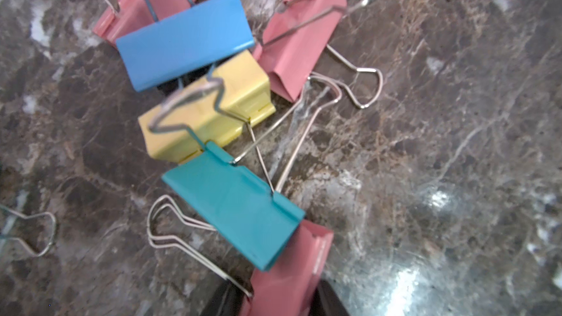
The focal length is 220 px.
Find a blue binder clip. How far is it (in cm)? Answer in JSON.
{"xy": [205, 34], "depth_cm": 8.0}
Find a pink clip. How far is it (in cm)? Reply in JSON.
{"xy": [274, 314], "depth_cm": 8.1}
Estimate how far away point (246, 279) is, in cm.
9.7
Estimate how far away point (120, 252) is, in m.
0.099
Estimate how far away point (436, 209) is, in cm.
9.8
